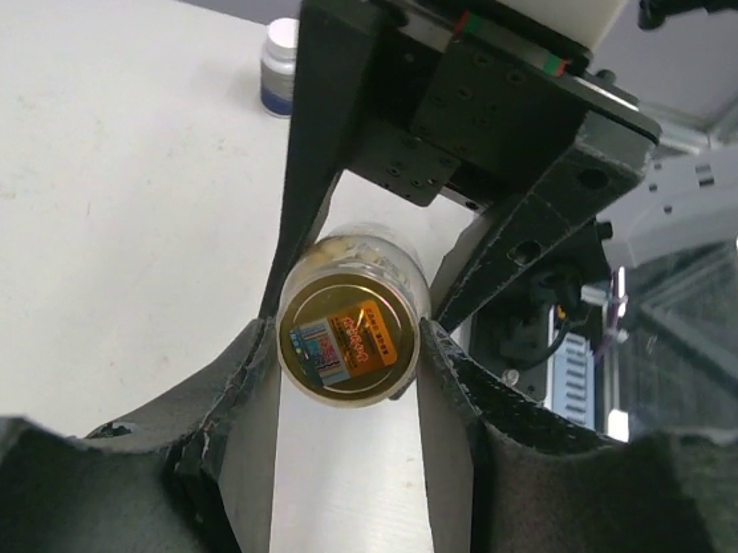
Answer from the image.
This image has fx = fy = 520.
Of point (607, 309) and point (128, 322), is the latter farther from the camera? Answer yes or no.
=> no
From point (167, 65), how far is point (325, 308), in mm? Number only.
=> 495
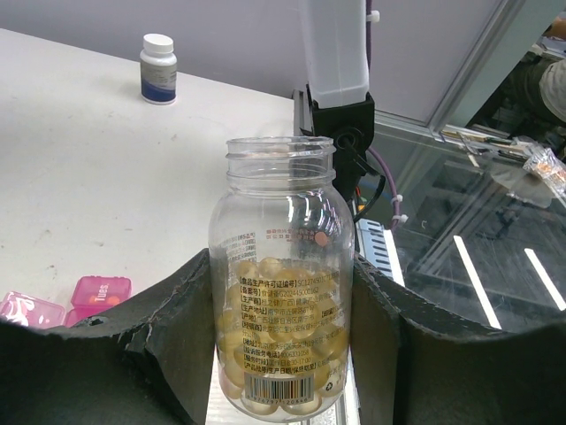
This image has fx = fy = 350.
From point (314, 159), how far is point (209, 358), in mm? Number only.
=> 76
